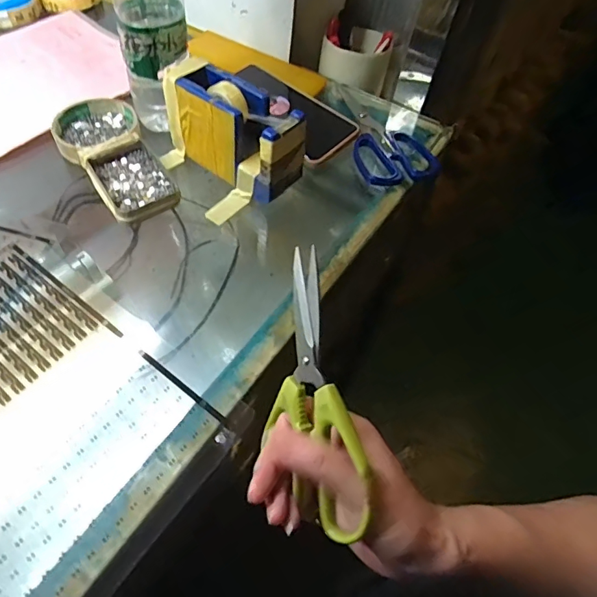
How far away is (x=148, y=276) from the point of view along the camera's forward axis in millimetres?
576

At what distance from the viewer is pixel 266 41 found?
548 mm

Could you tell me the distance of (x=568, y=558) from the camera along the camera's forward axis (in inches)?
12.19

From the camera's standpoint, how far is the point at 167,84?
0.399m

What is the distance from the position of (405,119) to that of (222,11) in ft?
0.869

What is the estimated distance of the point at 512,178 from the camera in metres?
1.730

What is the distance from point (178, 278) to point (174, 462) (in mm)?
313

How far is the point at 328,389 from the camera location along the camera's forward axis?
27.5cm

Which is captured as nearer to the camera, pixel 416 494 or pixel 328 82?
pixel 416 494

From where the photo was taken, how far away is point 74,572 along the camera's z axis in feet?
0.853

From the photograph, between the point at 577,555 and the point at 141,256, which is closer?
the point at 577,555

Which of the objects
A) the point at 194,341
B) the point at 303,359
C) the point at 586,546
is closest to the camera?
the point at 303,359

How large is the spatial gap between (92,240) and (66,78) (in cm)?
19.8

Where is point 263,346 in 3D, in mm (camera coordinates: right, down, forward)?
(-28, 35, 351)

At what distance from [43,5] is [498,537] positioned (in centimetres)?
77.8

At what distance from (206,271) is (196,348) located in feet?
0.343

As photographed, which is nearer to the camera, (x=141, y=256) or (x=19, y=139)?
(x=19, y=139)

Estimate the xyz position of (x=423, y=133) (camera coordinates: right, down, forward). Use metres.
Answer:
(0.136, -0.183, 0.520)

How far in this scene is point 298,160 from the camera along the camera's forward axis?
40.7cm

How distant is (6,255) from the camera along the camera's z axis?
0.366 m

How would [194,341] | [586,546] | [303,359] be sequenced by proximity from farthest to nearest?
[194,341], [586,546], [303,359]

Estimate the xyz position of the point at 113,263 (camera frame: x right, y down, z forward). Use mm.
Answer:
(-242, -45, 588)

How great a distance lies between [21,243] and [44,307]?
70 millimetres
